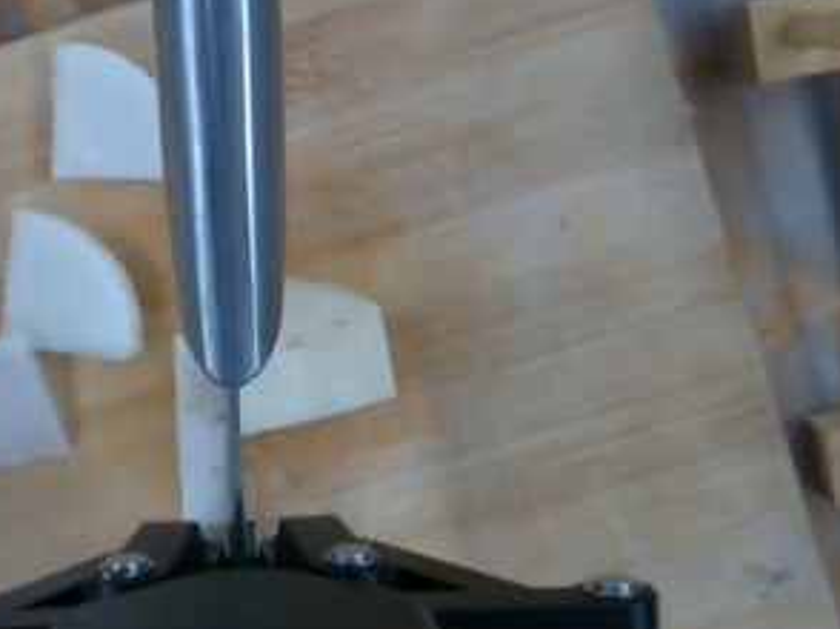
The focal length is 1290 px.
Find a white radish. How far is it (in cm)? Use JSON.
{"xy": [298, 361], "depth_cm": 31.1}
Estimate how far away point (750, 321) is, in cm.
33.6
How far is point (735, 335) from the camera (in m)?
0.335
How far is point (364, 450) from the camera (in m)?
0.341
